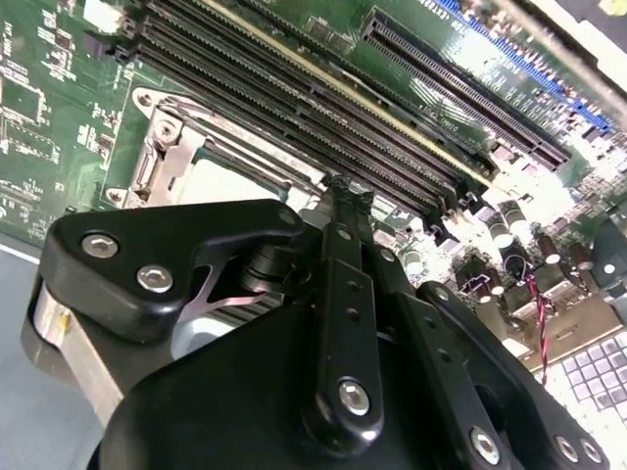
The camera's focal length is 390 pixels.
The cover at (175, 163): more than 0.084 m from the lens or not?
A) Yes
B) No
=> A
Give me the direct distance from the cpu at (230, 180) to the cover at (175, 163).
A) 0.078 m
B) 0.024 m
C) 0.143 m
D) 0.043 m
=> B
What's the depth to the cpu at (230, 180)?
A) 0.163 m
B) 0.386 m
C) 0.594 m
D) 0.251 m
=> A
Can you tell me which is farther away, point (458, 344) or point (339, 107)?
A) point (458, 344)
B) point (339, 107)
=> B
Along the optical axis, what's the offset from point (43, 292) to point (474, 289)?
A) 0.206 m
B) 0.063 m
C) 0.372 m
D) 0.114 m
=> D
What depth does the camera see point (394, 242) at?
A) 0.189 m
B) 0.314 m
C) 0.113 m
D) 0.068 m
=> A
